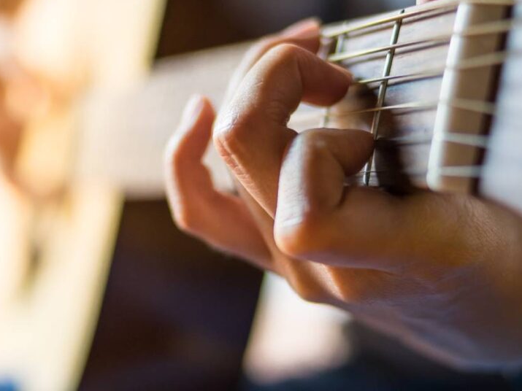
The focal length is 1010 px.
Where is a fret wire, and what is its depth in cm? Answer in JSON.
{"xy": [382, 93], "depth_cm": 26.4}
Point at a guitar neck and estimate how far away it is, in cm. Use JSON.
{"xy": [370, 104], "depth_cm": 26.8}
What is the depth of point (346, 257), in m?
0.234
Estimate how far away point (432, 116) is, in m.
0.247
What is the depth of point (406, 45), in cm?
25.9
